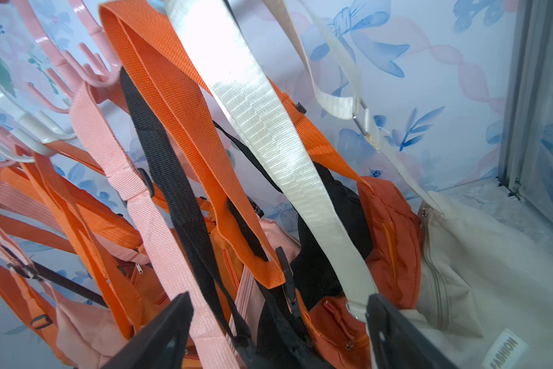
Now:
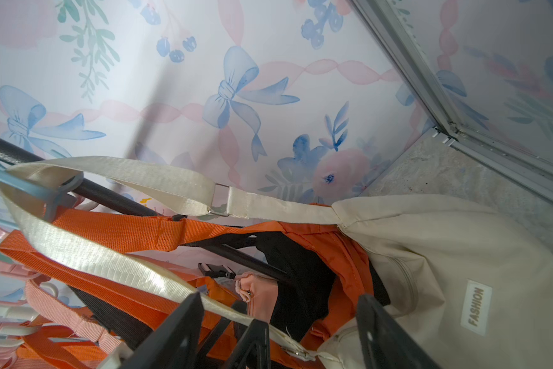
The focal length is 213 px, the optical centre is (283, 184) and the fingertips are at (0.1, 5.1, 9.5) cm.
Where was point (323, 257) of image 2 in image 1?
[395, 236]
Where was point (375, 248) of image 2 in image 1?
[433, 256]
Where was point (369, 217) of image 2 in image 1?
[471, 221]
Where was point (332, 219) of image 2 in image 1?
[428, 205]
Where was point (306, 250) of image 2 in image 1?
[369, 222]
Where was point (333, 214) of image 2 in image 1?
[432, 201]
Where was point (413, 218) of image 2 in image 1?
[513, 245]
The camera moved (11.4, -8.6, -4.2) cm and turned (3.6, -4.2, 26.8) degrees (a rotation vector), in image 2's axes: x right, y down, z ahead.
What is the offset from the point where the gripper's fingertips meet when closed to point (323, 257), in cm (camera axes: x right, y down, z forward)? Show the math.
In image 1: (395, 236)
Lens distortion: small
With the camera's turn undone = (395, 236) rotated by (-3.6, 4.2, -26.8) degrees = (432, 189)
Parallax in x = 432 - 323 = 109 px
Pixels from centre = 432 - 283 = 149 px
Depth = (focal length * move right - pixels from centre * move ahead) / parallax = (213 * 11.4 - 149 * (-4.2)) / 109 = (2428.2 - (-625.8)) / 109 = 3054 / 109 = 28.0 cm
Right of the camera ~ 5.4 cm
Down from the camera ~ 8.9 cm
Offset = (right, down, depth) - fingertips = (5.4, 8.9, 28.0) - (0.1, 5.1, 9.5) = (5.3, 3.8, 18.5) cm
Between the fingers? no
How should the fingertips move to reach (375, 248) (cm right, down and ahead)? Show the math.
In image 1: (433, 256)
Lens distortion: small
With the camera's turn undone = (433, 256) rotated by (-3.6, 4.2, -26.8) degrees = (481, 190)
Parallax in x = 481 - 375 = 106 px
Pixels from centre = 481 - 283 = 198 px
Depth = (focal length * move right - pixels from centre * move ahead) / parallax = (213 * 11.4 - 198 * (-4.2)) / 106 = (2428.2 - (-831.6)) / 106 = 3259.8 / 106 = 30.8 cm
Right of the camera ~ 13.4 cm
Down from the camera ~ 8.7 cm
Offset = (right, down, depth) - fingertips = (13.4, 8.7, 30.8) - (0.1, 5.1, 9.5) = (13.3, 3.6, 21.3) cm
Between the fingers? no
